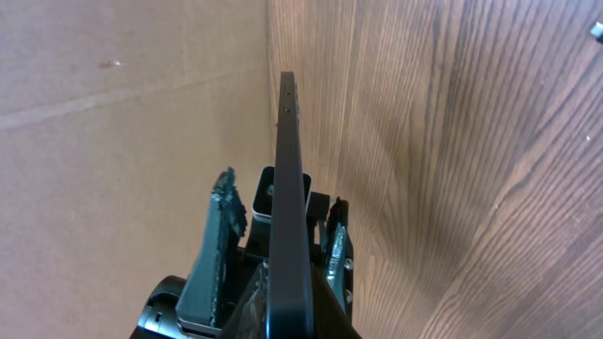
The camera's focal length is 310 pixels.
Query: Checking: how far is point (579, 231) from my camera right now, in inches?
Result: 11 in
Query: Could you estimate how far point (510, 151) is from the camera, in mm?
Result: 296 mm
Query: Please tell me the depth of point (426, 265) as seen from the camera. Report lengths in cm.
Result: 44 cm
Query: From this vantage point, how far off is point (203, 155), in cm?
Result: 50 cm
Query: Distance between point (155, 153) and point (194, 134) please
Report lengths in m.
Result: 0.06 m
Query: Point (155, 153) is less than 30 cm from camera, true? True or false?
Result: False
